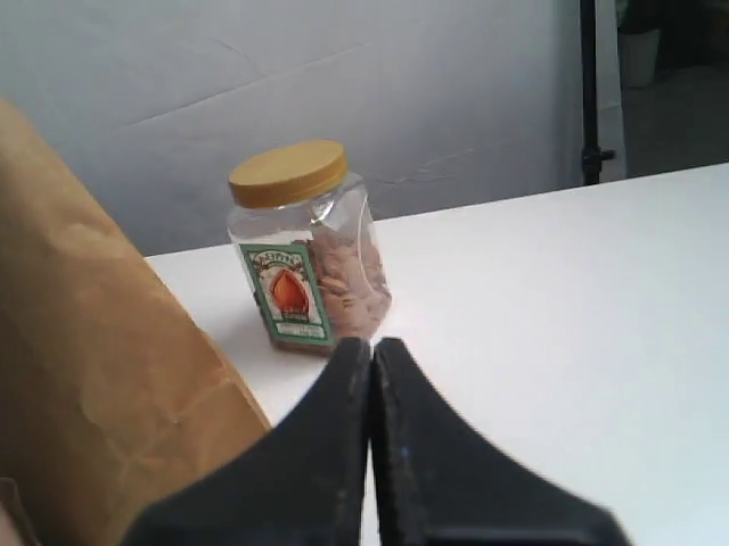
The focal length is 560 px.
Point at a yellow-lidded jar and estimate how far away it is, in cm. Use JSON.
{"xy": [300, 221], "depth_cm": 44.0}
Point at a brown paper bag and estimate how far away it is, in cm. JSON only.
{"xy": [122, 406], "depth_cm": 33.0}
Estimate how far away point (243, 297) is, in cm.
62.5
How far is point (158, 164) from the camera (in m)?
1.033
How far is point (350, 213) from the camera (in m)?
0.465
